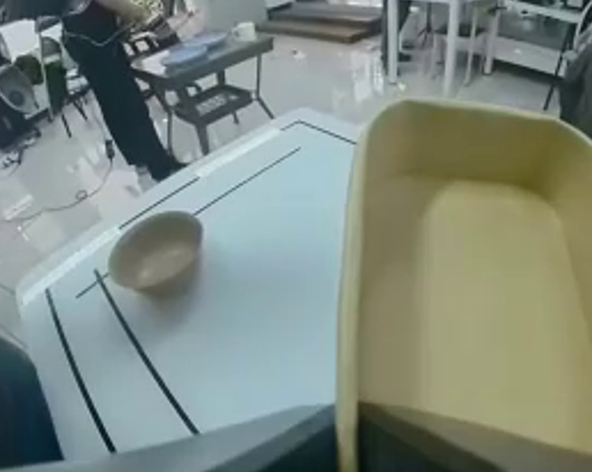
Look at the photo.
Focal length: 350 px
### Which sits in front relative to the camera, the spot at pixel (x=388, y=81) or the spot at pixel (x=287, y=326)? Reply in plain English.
The spot at pixel (x=287, y=326), by the look of it.

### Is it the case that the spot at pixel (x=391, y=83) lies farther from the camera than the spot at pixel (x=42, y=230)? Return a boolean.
true

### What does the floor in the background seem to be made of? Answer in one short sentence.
It seems to be made of glossy, light-coloured tile.

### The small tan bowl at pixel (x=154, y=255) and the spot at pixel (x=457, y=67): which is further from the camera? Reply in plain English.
Farther: the spot at pixel (x=457, y=67)

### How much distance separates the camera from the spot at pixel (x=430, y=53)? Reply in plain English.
296 centimeters.

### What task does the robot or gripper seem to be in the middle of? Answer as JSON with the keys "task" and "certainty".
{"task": "handling or moving tableware and a container at a white table", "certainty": "low"}

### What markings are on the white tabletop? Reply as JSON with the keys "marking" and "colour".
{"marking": "thin lines", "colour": "black"}

